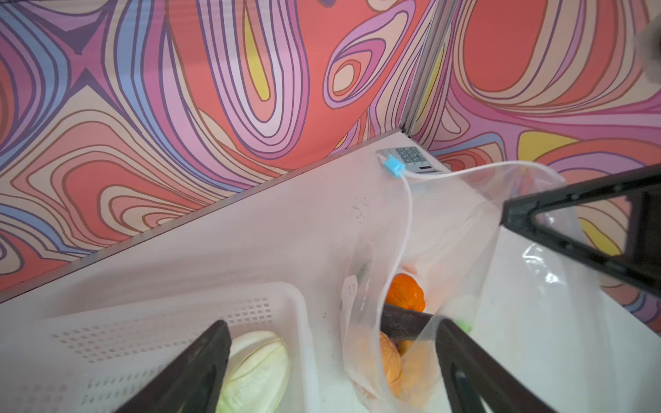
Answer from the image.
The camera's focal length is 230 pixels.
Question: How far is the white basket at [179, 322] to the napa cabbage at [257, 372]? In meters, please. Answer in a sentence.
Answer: The distance separating the white basket at [179, 322] and the napa cabbage at [257, 372] is roughly 0.128 m.

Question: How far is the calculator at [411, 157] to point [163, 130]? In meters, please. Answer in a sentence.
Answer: The distance separating the calculator at [411, 157] and point [163, 130] is roughly 0.556 m.

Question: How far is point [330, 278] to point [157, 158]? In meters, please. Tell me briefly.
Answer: The distance separating point [330, 278] and point [157, 158] is roughly 0.375 m.

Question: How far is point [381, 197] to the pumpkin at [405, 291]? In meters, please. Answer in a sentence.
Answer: The distance separating point [381, 197] and the pumpkin at [405, 291] is roughly 0.247 m.

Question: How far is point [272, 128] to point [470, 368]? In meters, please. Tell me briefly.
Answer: The distance separating point [272, 128] and point [470, 368] is roughly 0.520 m.

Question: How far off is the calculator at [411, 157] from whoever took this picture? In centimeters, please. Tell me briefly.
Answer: The depth of the calculator at [411, 157] is 62.5 cm.

